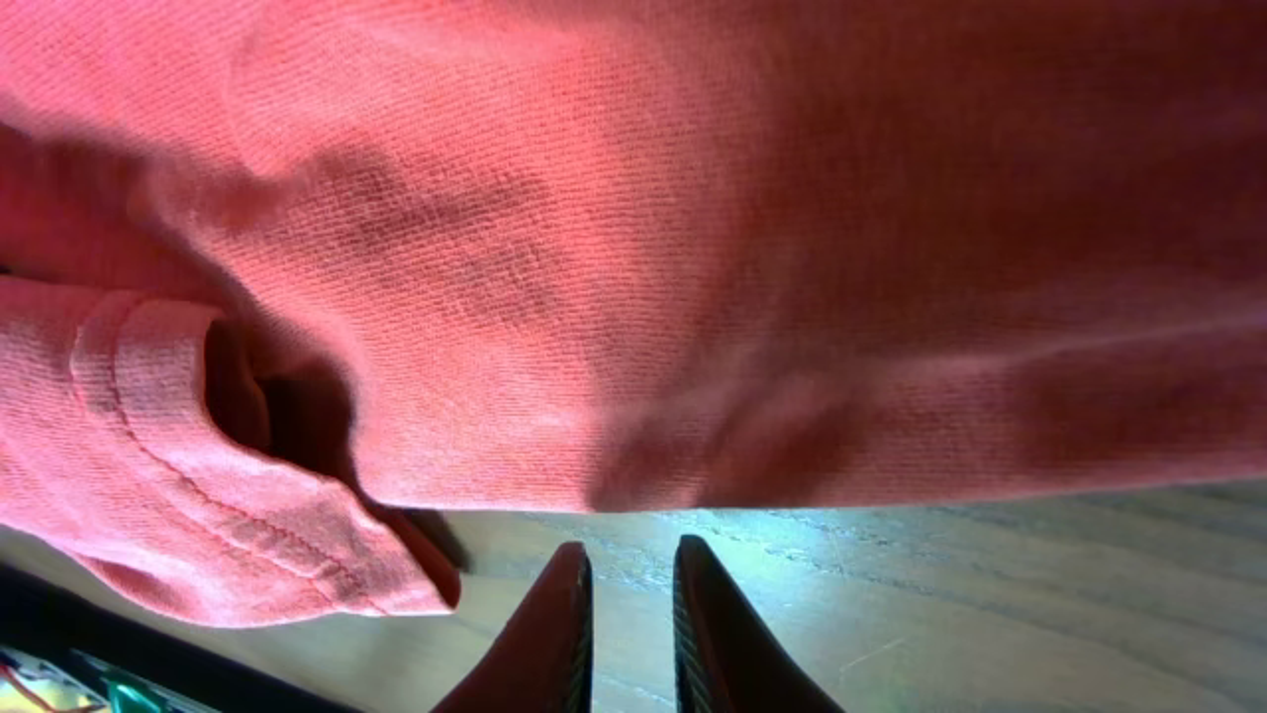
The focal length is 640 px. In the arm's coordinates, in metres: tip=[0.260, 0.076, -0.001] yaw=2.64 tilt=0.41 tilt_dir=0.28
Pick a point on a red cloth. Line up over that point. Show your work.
Red cloth: at (654, 254)
Going straight down, the gripper lands at: (653, 510)
Error right in the picture ~ 0.001 m
Error up in the picture ~ 0.053 m
Picture right, in the arm's axes = (cos(yaw), sin(yaw)) = (cos(2.64), sin(2.64)) = (-0.877, 0.481)
Picture up, in the arm's axes = (-sin(yaw), cos(yaw)) = (-0.481, -0.877)
Move = error right * picture right + error up * picture up = 0.001 * (-0.877, 0.481) + 0.053 * (-0.481, -0.877) = (-0.026, -0.046) m
Target = tip + move = (0.260, 0.076) + (-0.026, -0.046) = (0.234, 0.030) m
Distance to move = sqrt((-0.026)**2 + (-0.046)**2) = 0.053 m
Lined up before the move (within 0.02 m)? 0.053 >= 0.02, so no
